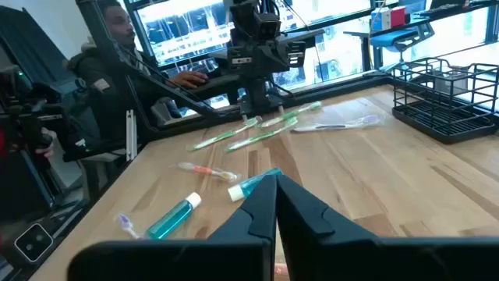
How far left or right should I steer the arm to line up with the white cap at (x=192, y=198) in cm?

left by 10.9

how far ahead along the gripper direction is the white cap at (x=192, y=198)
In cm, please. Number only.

24.9

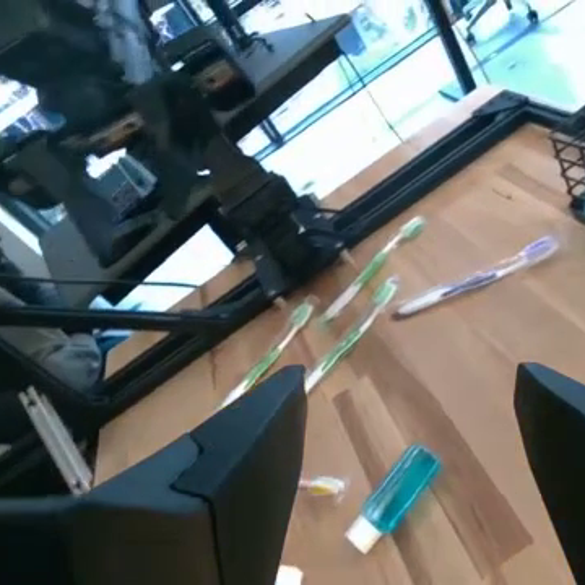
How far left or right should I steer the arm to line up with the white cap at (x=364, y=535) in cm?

left by 1.4

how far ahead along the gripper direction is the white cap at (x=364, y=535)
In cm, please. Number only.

21.2

